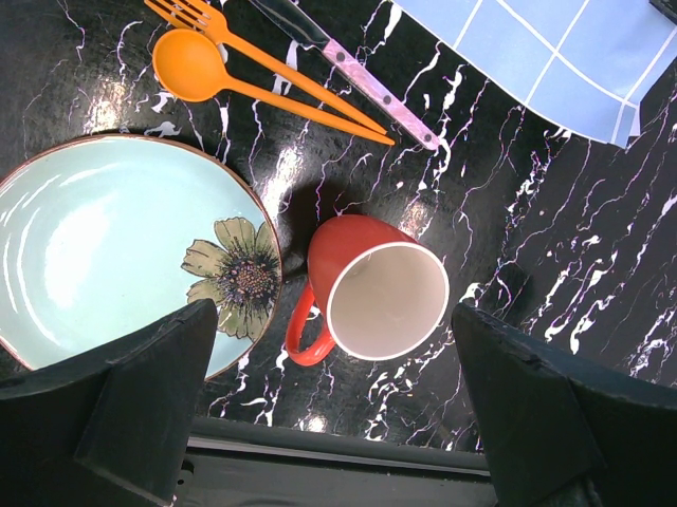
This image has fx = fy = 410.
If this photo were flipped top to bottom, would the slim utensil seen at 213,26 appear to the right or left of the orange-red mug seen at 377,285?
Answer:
Left.
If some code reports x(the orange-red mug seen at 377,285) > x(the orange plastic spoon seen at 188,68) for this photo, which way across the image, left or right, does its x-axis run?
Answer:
Right.
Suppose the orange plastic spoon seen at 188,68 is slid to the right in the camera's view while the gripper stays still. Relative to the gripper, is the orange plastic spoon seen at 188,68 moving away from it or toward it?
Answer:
Toward it.
